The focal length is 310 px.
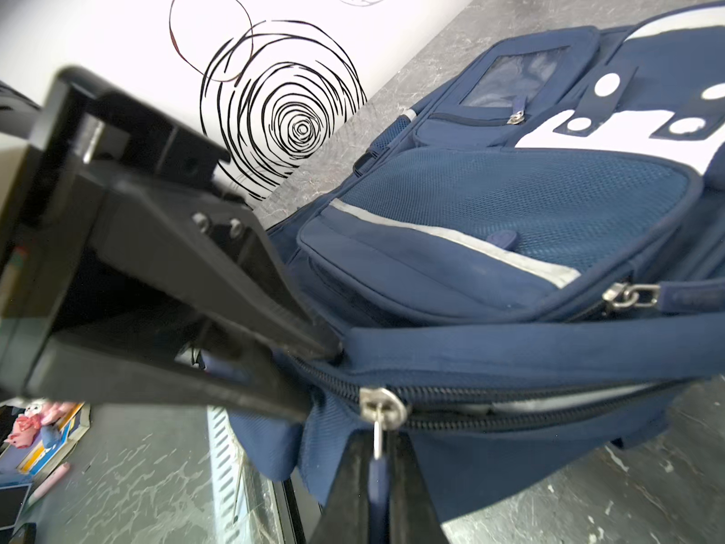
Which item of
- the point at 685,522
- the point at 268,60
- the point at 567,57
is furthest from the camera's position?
the point at 268,60

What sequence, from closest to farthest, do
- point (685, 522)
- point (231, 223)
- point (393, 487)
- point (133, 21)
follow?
point (393, 487), point (231, 223), point (685, 522), point (133, 21)

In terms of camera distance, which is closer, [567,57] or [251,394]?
[251,394]

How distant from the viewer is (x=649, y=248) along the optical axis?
0.11 meters

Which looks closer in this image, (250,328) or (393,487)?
(393,487)

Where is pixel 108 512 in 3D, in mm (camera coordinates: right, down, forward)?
(-306, 271, 382)

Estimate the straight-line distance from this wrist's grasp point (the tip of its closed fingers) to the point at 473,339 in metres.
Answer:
0.04

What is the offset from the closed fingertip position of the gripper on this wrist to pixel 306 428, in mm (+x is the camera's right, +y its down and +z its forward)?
(-27, 11, 34)

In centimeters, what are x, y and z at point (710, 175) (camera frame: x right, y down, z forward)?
(16.2, -4.2, 13.4)

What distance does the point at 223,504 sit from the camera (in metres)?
0.30

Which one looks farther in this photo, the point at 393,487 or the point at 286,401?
the point at 286,401

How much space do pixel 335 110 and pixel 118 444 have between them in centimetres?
63.1

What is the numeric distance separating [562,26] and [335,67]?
0.38 metres

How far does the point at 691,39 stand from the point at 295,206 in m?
0.46

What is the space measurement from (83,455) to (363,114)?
67.1cm

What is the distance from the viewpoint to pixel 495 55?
0.34 meters

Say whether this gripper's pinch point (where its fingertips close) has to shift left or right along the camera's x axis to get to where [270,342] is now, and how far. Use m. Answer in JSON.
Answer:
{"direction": "left", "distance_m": 0.033}

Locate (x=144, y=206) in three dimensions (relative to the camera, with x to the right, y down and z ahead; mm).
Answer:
(-58, -16, 84)

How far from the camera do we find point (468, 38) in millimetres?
495

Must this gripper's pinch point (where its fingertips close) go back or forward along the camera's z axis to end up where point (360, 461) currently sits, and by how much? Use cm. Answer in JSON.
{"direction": "back", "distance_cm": 1.9}

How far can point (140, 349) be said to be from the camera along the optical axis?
9.8 cm

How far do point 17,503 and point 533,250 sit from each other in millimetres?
721

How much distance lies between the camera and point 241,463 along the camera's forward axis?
307 millimetres

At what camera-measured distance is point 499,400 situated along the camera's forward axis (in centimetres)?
9.2

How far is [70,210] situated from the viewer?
82 mm

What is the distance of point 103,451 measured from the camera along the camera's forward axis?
0.45m

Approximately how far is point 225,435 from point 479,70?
47.6 cm
